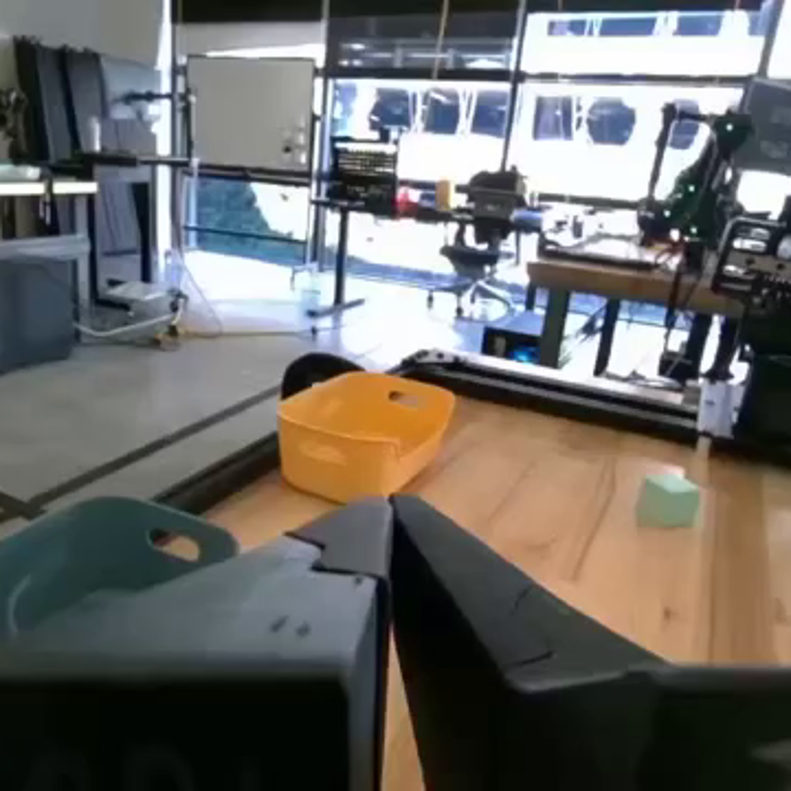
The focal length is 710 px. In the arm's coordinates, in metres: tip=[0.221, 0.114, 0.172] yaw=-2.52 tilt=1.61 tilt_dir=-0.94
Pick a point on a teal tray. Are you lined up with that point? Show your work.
Teal tray: pixel (38, 576)
Where the gripper would land if lowered vertically: below the picture
Error right in the picture ≈ -0.142 m
Error up in the picture ≈ 0.214 m
Picture right, in the arm's axes = (cos(yaw), sin(yaw)) = (cos(-2.52), sin(-2.52)) = (-0.813, -0.582)
Picture up, in the arm's axes = (-sin(yaw), cos(yaw)) = (0.582, -0.813)
Move = error right × picture right + error up × picture up = -0.142 × (-0.813, -0.582) + 0.214 × (0.582, -0.813) = (0.240, -0.091) m
Target = tip + move = (0.221, 0.114) + (0.240, -0.091) = (0.461, 0.023) m
Distance to move = √(0.240² + (-0.091)²) = 0.257 m
Lined up (within 0.02 m)? 0.257 ≥ 0.02, so no
